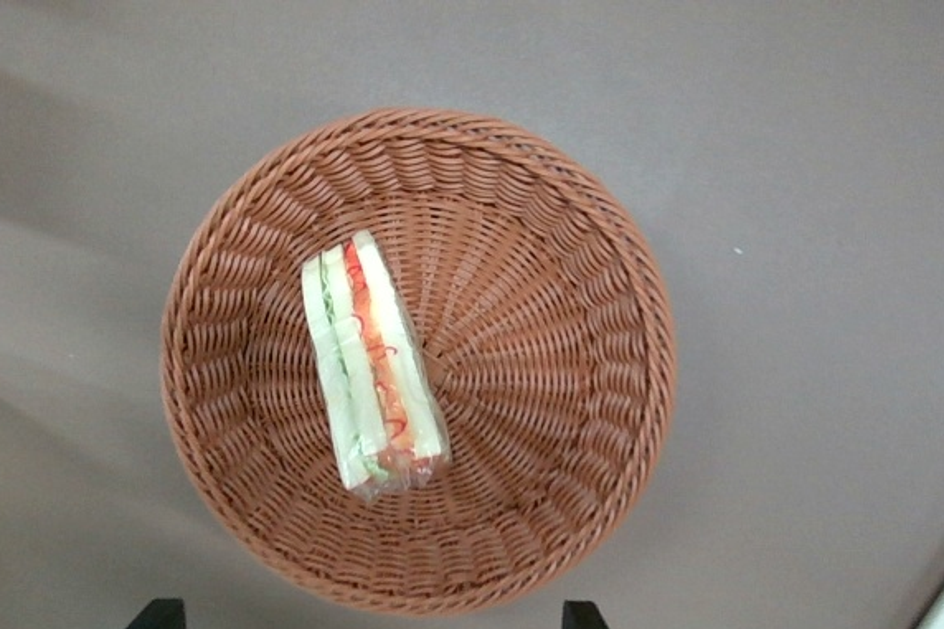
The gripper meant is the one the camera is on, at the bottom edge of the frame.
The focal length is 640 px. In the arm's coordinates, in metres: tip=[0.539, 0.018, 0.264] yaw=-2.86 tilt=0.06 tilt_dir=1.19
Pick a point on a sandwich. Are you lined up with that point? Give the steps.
Sandwich: at (370, 372)
Spot straight below the gripper: (410, 454)
Gap right in the image ≈ -0.020 m
Gap up in the image ≈ 0.034 m
Image right, in the arm's axes = (cos(yaw), sin(yaw)) = (cos(-2.86), sin(-2.86)) = (-0.961, -0.278)
Image up, in the arm's axes = (-sin(yaw), cos(yaw)) = (0.278, -0.961)
Move = gap right * image right + gap up * image up = -0.020 * (-0.961, -0.278) + 0.034 * (0.278, -0.961) = (0.029, -0.027) m
Target = tip + move = (0.539, 0.018) + (0.029, -0.027) = (0.568, -0.009) m
Distance to move = sqrt(0.029^2 + (-0.027)^2) = 0.040 m
Lined up (within 0.02 m)? 0.040 >= 0.02, so no
